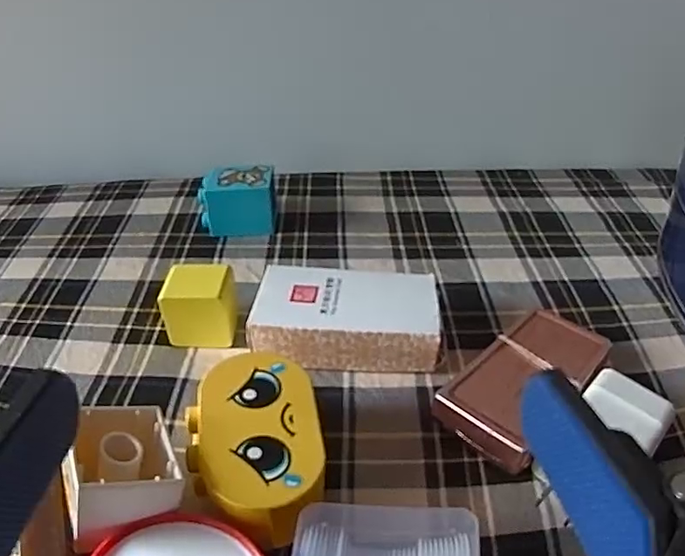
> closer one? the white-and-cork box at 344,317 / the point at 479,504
the point at 479,504
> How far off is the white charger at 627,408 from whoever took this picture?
16.9cm
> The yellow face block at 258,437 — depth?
15.6cm
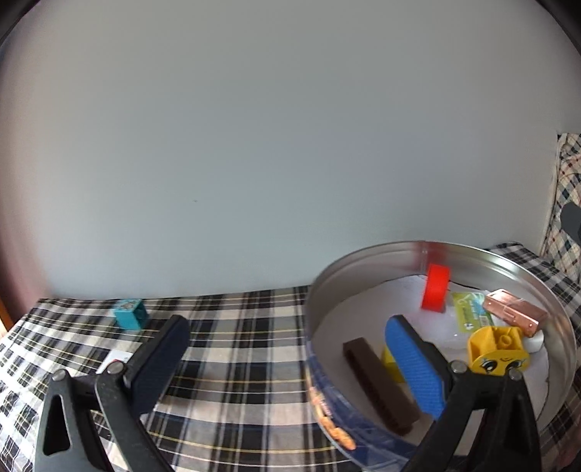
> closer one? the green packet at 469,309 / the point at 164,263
the green packet at 469,309
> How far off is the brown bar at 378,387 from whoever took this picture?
13.0cm
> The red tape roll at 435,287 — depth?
20.4cm
